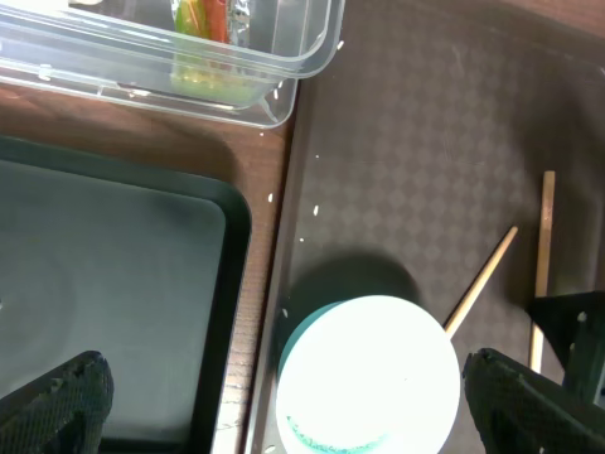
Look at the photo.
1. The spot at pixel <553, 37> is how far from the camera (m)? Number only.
0.343
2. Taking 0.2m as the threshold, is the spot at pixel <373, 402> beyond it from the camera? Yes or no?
yes
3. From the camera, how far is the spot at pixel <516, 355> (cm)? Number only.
33.5
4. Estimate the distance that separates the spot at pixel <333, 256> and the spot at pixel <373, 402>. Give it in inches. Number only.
4.1
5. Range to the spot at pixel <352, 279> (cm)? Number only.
29.3
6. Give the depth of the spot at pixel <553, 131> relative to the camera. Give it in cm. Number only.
34.6
